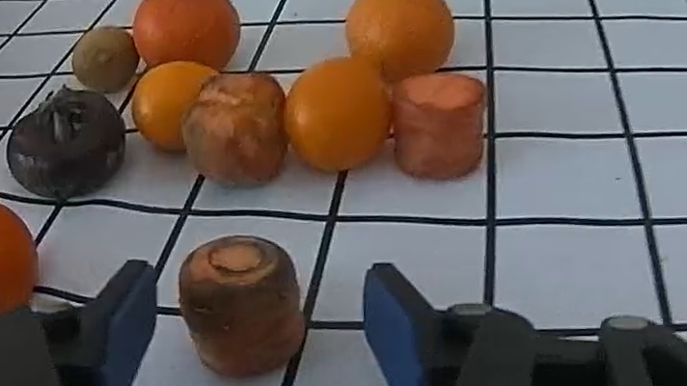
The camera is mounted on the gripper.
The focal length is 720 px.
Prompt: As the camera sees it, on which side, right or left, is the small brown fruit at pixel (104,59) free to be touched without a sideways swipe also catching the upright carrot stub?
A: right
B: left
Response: B: left

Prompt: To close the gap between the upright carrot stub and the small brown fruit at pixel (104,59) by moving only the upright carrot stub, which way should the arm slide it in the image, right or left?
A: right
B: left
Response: B: left

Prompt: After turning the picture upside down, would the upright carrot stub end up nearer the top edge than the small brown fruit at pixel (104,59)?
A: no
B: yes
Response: B: yes

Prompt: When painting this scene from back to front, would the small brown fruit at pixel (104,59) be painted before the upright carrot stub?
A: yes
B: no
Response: A: yes

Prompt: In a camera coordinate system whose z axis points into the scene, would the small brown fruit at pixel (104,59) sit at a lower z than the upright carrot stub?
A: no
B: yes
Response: A: no

